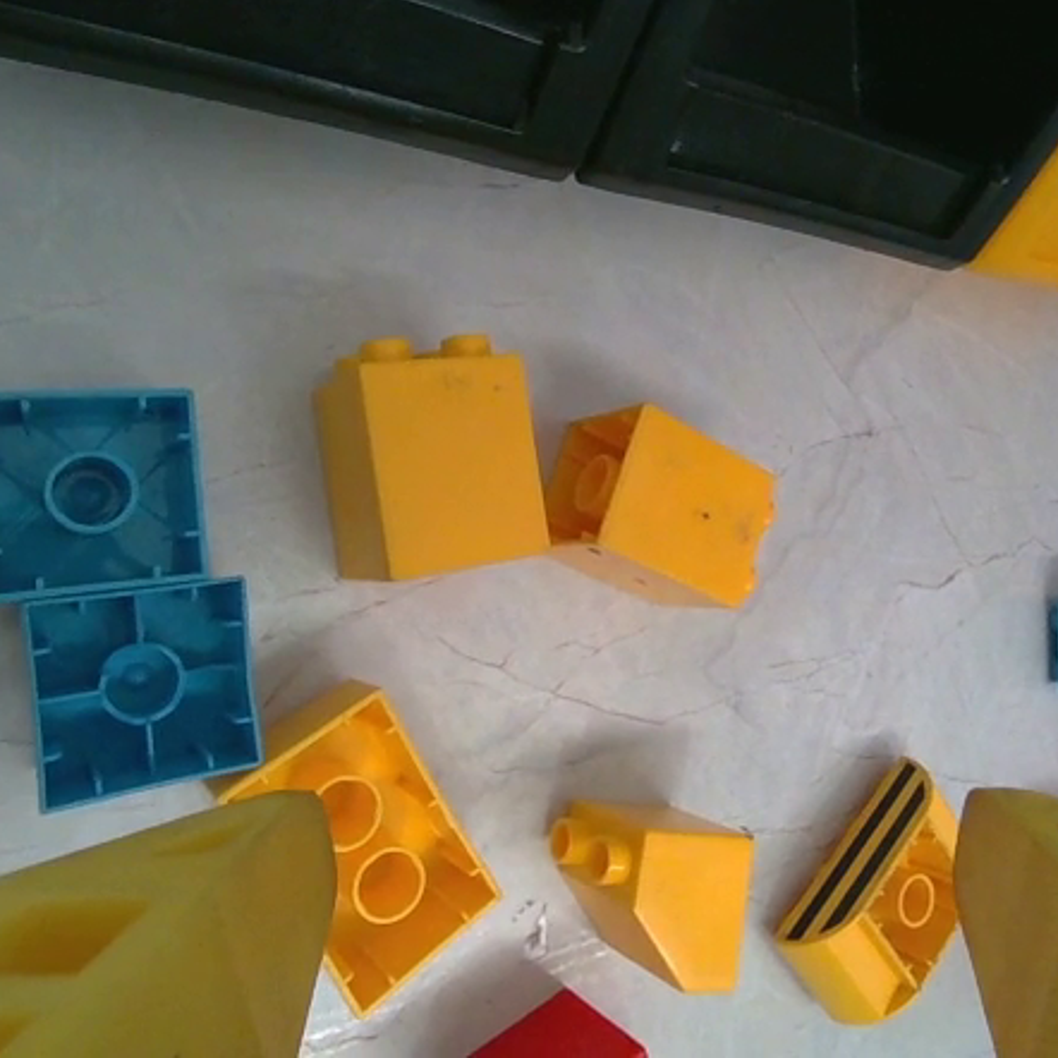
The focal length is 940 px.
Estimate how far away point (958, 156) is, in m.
0.237
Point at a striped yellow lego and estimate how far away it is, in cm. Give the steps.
Pixel: (877, 877)
Opposite edges: (818, 1001), (951, 811)
Size in the image = √((951 − 818)² + (1001 − 811)²) = 232 px
Actual size ≈ 6.0 cm
Distance = focal length × actual size / size in the image = 940 × 6.0 / 232 = 24.3 cm
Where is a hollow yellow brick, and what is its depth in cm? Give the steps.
Pixel: (374, 831)
Opposite edges: (283, 721), (432, 955)
Size in the image = √((432 − 283)² + (955 − 721)²) = 277 px
Actual size ≈ 5.0 cm
Distance = focal length × actual size / size in the image = 940 × 5.0 / 277 = 17.0 cm
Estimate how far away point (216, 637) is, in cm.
16.1
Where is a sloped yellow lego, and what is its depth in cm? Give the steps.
Pixel: (664, 877)
Opposite edges: (569, 884), (746, 912)
Size in the image = √((746 − 569)² + (912 − 884)²) = 179 px
Actual size ≈ 3.8 cm
Distance = focal length × actual size / size in the image = 940 × 3.8 / 179 = 20.0 cm
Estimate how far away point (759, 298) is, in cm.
25.4
